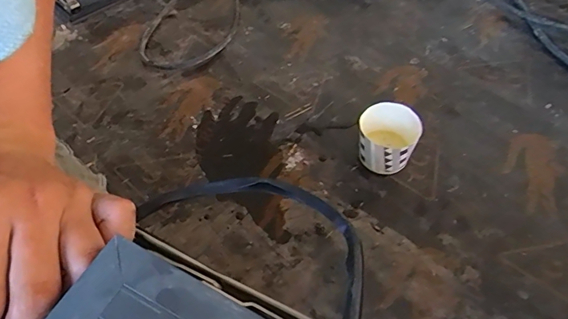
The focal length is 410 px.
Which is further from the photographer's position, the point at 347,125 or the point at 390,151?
the point at 347,125

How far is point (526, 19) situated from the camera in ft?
1.91

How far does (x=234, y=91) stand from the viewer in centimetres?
51.4

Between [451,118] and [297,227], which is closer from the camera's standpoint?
[297,227]

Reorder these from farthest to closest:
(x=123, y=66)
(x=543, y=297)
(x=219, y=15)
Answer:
(x=219, y=15), (x=123, y=66), (x=543, y=297)

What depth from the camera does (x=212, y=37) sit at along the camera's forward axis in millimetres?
585

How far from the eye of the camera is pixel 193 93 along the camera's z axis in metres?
0.52

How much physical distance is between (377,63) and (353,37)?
2.34 inches

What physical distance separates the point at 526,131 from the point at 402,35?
0.686 feet

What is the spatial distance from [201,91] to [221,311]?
0.38 metres

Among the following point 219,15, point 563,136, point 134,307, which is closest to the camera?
point 134,307

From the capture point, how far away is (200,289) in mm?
189

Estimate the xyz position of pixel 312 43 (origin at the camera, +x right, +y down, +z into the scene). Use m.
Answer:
(0.039, -0.159, 0.566)

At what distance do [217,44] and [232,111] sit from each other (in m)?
0.13

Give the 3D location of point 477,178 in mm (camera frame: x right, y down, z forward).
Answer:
(196, 19, 420)

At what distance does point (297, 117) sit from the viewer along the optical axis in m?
0.48

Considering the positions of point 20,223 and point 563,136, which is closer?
point 20,223

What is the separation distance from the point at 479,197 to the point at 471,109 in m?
0.13

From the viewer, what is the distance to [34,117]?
0.26 metres

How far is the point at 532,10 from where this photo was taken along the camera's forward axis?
596mm

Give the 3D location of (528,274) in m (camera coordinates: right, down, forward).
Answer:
(0.212, 0.100, 0.359)

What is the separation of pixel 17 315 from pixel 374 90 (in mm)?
427

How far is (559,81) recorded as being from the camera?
0.50 m
